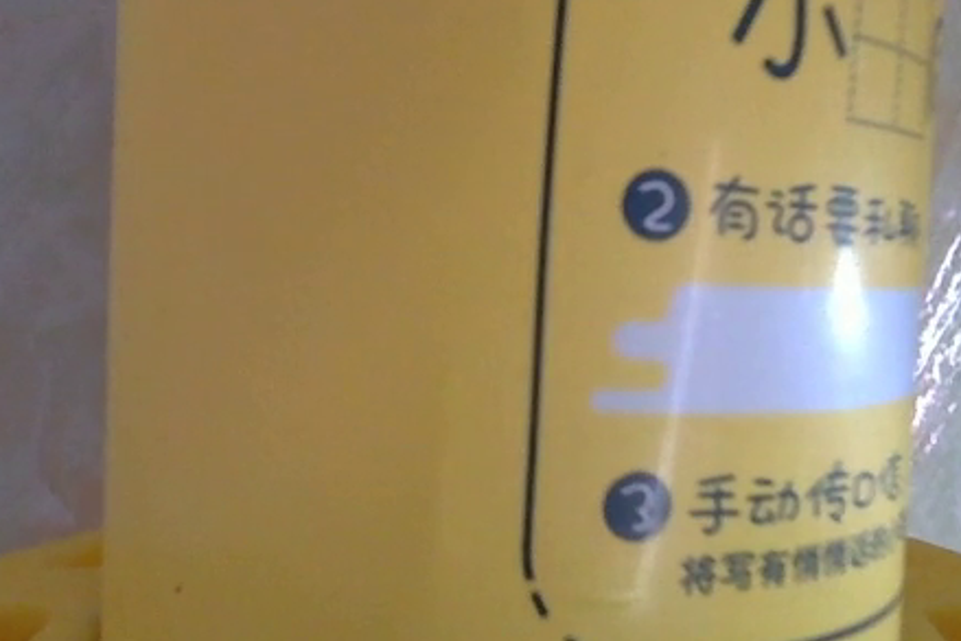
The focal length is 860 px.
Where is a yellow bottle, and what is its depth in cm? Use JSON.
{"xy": [533, 20], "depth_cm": 4.4}
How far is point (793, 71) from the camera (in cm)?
4.6
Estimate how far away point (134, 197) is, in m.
0.055
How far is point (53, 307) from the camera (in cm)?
10.9
